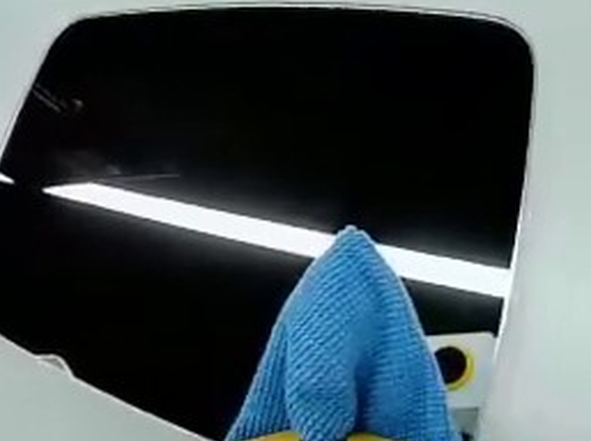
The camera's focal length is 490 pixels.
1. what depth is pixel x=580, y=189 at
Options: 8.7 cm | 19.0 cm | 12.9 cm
12.9 cm
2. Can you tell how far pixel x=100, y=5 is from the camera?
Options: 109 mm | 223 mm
223 mm
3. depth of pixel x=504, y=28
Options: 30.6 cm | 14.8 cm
14.8 cm
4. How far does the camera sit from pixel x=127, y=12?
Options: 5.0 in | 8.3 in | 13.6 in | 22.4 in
8.3 in
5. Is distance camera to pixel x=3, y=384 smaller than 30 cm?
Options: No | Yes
Yes
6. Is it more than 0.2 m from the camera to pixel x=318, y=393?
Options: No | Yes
No
